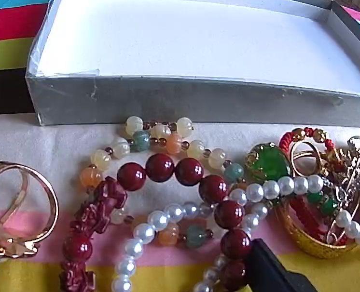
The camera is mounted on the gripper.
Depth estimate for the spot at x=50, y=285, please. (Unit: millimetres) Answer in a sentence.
As far as I can tell, the spot at x=50, y=285 is 98 mm from the camera.

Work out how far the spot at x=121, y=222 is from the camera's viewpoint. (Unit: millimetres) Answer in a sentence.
Looking through the camera, the spot at x=121, y=222 is about 118 mm away.

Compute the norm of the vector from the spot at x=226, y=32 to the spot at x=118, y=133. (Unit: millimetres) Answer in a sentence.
The 3D distance between the spot at x=226, y=32 and the spot at x=118, y=133 comes to 140 mm.

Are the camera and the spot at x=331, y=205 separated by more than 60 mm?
yes

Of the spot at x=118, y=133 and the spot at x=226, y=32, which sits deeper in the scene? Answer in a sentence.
Seen from the camera, of the spot at x=118, y=133 and the spot at x=226, y=32 the further one is the spot at x=226, y=32.

